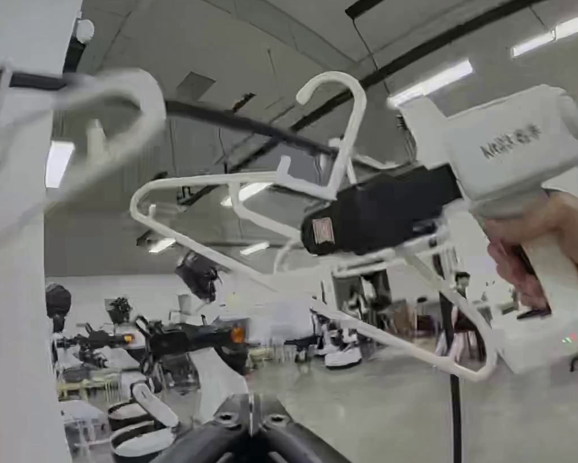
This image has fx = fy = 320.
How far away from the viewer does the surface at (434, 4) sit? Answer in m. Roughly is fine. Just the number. 2.8
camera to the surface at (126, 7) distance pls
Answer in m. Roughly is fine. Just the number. 2.4
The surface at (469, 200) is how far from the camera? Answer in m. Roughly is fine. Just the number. 0.2
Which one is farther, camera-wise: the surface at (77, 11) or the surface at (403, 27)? surface at (403, 27)
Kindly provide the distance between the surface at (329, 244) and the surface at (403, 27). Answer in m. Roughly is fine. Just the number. 4.0
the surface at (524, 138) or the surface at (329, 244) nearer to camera surface at (524, 138)
